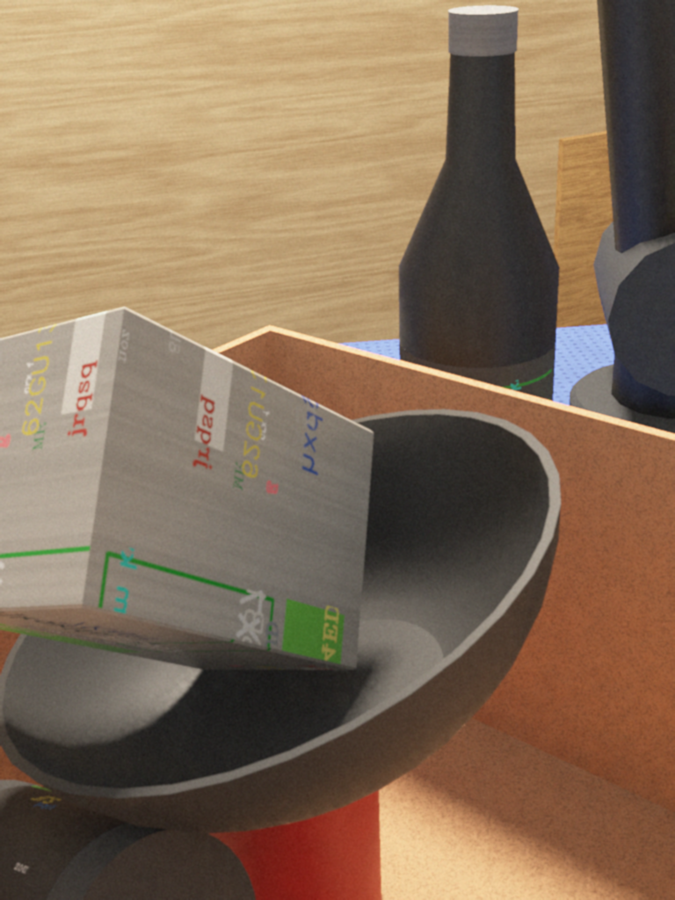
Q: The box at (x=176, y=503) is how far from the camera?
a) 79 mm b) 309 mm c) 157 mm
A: b
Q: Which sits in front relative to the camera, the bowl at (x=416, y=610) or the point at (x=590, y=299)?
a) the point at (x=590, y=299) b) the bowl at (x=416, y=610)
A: b
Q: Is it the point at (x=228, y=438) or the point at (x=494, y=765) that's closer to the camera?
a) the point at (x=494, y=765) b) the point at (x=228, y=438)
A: b
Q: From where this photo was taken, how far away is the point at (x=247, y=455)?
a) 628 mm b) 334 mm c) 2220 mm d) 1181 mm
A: b
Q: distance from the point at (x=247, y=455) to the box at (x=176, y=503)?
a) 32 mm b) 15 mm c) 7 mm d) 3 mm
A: a
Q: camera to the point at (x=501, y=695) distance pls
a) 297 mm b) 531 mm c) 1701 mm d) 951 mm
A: b
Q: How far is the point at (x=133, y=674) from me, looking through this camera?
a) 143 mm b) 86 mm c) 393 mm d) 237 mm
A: c
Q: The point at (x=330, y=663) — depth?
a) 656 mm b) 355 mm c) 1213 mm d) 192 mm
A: b
